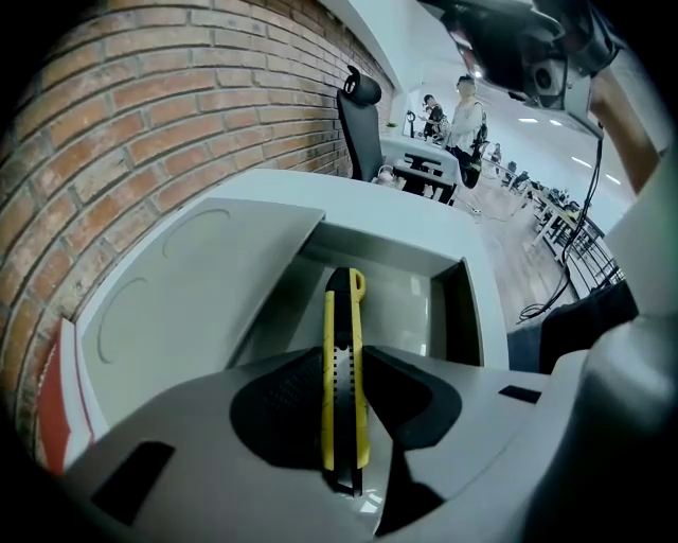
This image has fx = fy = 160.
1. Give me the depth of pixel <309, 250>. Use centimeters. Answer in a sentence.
Pixel <309, 250> has a depth from the camera of 17.9 centimeters.
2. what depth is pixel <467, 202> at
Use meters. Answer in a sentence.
In camera coordinates, pixel <467, 202> has a depth of 2.070 meters.
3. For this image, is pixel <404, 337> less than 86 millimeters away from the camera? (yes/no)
No
